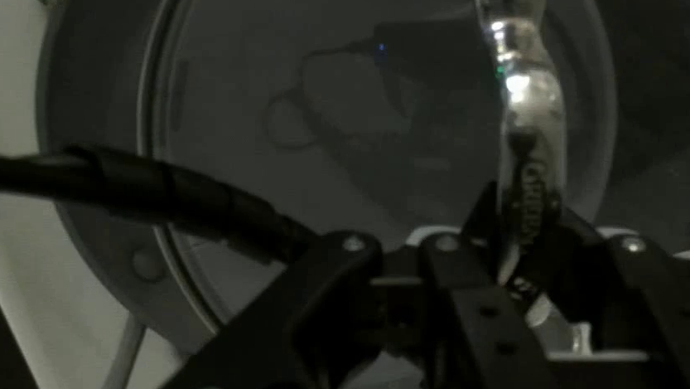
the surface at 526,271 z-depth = 15 cm.
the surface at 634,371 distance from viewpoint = 9 cm.
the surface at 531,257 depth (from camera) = 15 cm.
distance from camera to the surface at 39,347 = 33 cm.
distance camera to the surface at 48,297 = 32 cm.
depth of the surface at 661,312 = 9 cm.
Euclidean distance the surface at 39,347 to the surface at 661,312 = 32 cm.
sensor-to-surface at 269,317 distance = 11 cm.
